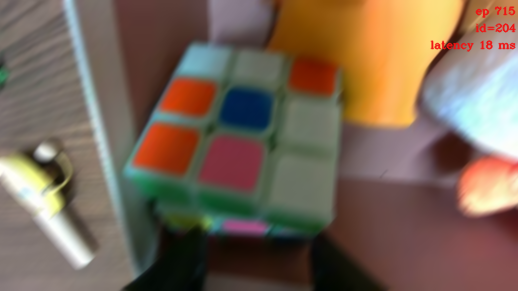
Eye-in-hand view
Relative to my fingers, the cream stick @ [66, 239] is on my left.
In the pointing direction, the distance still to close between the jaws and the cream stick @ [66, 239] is 0.076 m.
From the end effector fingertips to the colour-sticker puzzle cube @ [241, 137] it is 0.041 m.
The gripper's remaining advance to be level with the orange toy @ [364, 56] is 0.020 m.
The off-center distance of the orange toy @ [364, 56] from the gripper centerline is 0.035 m to the right.
